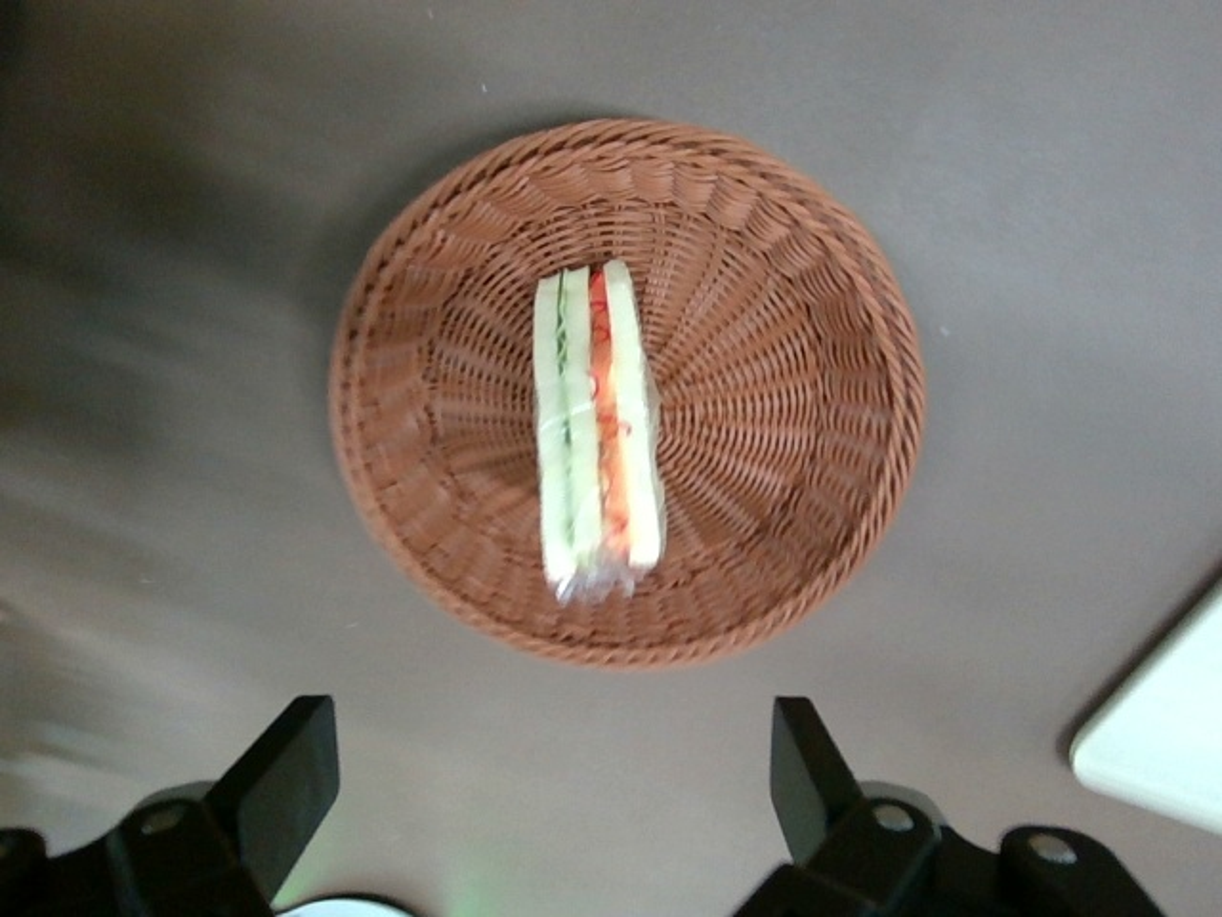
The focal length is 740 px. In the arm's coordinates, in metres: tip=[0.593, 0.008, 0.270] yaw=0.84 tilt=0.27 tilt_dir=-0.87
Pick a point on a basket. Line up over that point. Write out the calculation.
Basket: pixel (800, 495)
Where the gripper would land: (601, 413)
Gap right in the image ~ 0.110 m
Gap up in the image ~ -0.078 m
Image right, in the arm's axes = (cos(yaw), sin(yaw)) = (cos(0.84), sin(0.84)) = (0.667, 0.745)
Image up, in the arm's axes = (-sin(yaw), cos(yaw)) = (-0.745, 0.667)
Move = gap right * image right + gap up * image up = 0.110 * (0.667, 0.745) + (-0.078) * (-0.745, 0.667) = (0.131, 0.030) m
Target = tip + move = (0.593, 0.008) + (0.131, 0.030) = (0.724, 0.038) m
Distance to move = sqrt(0.131**2 + 0.030**2) = 0.134 m
Lined up already (within 0.02 m)? 0.134 >= 0.02, so no
